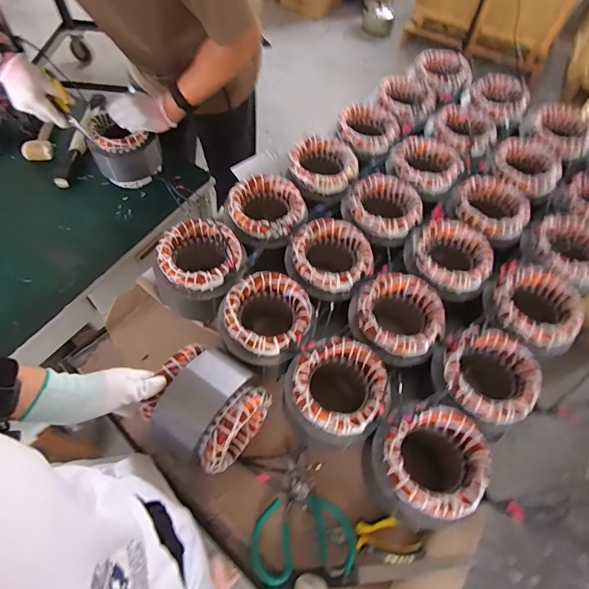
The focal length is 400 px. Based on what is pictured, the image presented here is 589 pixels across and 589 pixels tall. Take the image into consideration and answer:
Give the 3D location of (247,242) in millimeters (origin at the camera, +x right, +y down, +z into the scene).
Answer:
(-83, -92, 711)

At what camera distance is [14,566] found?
0.179m

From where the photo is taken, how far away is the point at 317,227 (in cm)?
69.4

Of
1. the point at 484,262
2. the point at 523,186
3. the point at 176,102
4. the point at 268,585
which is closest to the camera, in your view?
the point at 268,585

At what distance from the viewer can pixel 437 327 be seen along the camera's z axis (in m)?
0.608

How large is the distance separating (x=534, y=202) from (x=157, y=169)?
849 mm

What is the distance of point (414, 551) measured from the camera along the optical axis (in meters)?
0.555

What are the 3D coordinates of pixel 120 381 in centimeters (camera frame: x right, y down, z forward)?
(-21.5, 10.7, 49.4)

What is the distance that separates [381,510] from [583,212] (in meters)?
0.649

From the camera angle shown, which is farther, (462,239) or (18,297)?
(18,297)

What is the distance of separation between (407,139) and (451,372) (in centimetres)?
50.8

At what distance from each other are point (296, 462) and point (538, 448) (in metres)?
1.456

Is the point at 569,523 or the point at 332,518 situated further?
the point at 569,523

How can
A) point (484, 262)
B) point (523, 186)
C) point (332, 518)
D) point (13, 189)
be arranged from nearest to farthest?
point (332, 518), point (484, 262), point (523, 186), point (13, 189)

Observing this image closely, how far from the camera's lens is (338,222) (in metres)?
0.698

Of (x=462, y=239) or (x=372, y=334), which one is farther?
(x=462, y=239)

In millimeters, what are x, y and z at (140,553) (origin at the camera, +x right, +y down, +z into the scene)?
(-111, 187, 288)

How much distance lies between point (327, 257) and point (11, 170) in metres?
0.867

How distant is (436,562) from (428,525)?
0.155 feet

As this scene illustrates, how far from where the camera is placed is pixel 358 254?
2.236 ft

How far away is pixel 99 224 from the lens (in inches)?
37.91

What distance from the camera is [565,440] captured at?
5.167ft

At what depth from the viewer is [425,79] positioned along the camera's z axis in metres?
0.971
